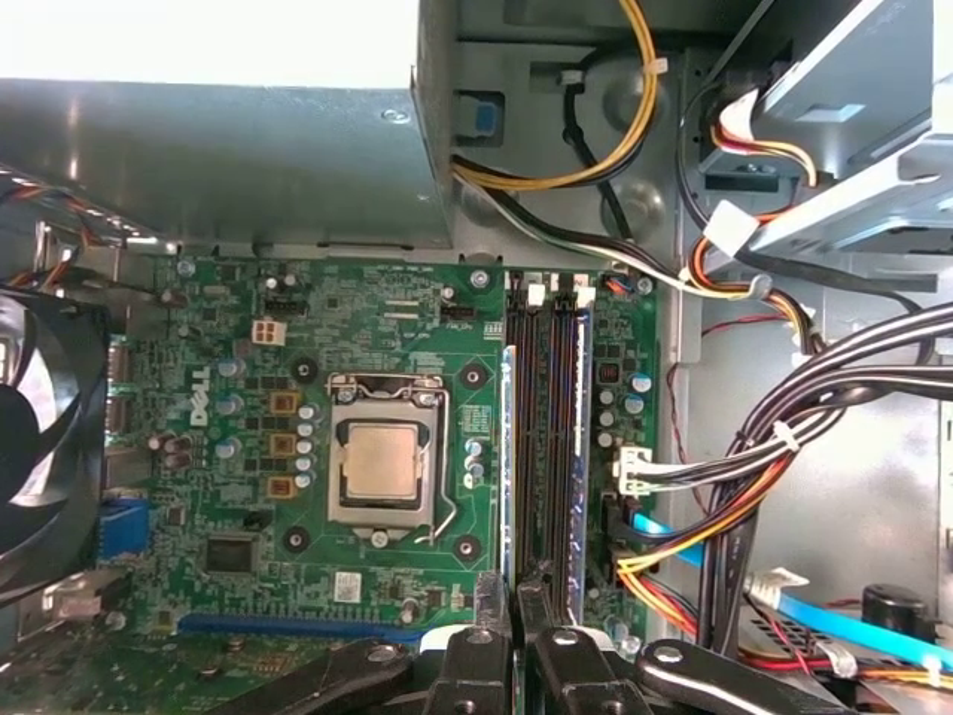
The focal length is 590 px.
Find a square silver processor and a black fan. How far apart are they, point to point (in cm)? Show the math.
Square silver processor: pixel (389, 417), depth ≈ 25.7 cm
Black fan: pixel (54, 341), depth ≈ 19.6 cm
Gap in the image plane ≈ 10.8 cm
Depth gap = 25.7 - 19.6 = 6.1 cm
Distance = sqrt(gap in the image plane^2 + depth gap^2) = sqrt(10.8^2 + 6.1^2) = 12.4 cm
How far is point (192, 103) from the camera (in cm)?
13.3
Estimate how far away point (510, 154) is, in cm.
27.5
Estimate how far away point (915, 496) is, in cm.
27.8
